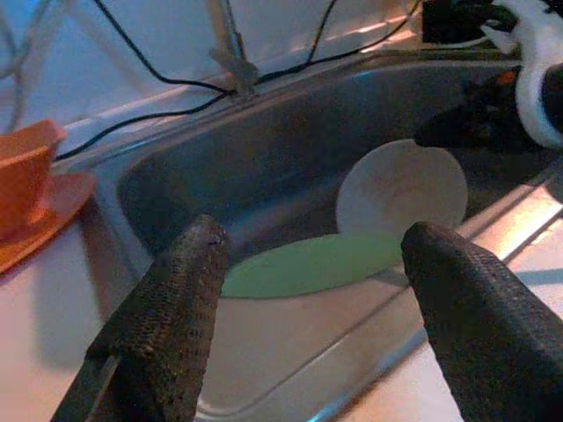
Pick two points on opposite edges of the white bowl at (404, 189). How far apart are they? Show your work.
True span ≈ 12.4 cm
Opposite edges: (343, 182), (467, 197)
Span in the image = sqrt((467 - 343)^2 + (197 - 182)^2) = 125 px
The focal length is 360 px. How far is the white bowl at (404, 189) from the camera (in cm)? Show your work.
Distance from the camera = focal length * true span / span in the image = 360 * 12.4 / 125 = 35.7 cm
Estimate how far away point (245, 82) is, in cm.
48.9
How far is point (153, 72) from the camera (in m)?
0.47
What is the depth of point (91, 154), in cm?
43.0
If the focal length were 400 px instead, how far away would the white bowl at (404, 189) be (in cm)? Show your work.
Distance from the camera = focal length * true span / span in the image = 400 * 12.4 / 125 = 39.7 cm
